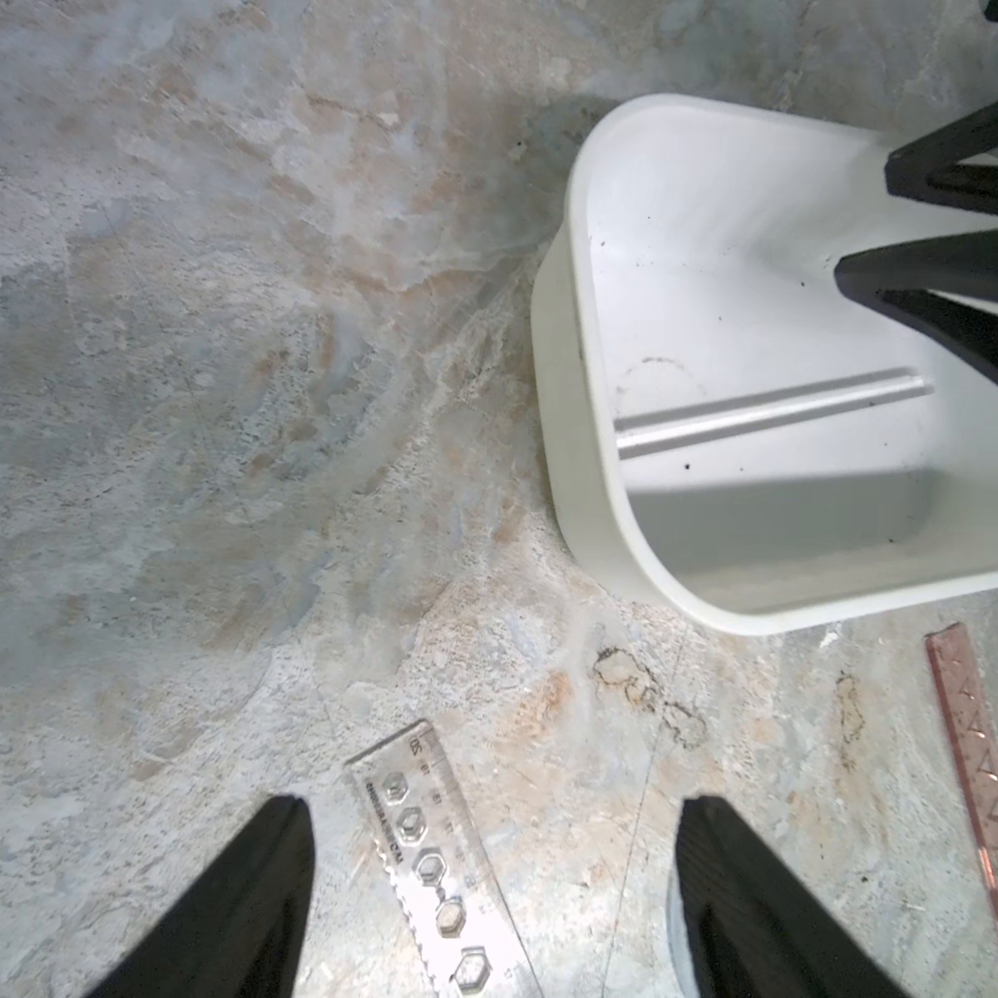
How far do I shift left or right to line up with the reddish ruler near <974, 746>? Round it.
right 23cm
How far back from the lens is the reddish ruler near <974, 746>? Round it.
27cm
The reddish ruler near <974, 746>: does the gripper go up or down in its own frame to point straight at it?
down
